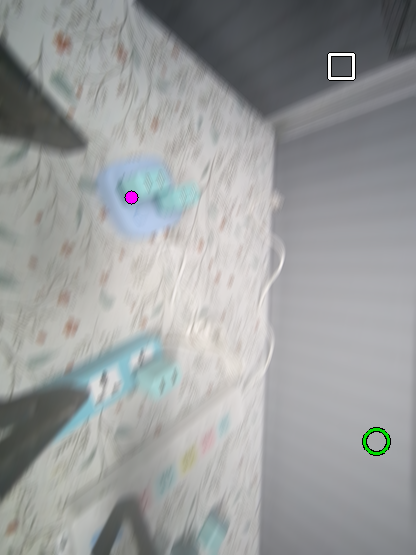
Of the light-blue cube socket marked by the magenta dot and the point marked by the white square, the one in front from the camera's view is the light-blue cube socket marked by the magenta dot.
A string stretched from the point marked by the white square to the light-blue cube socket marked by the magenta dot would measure 50.2 centimetres.
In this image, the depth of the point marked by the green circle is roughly 48.7 centimetres.
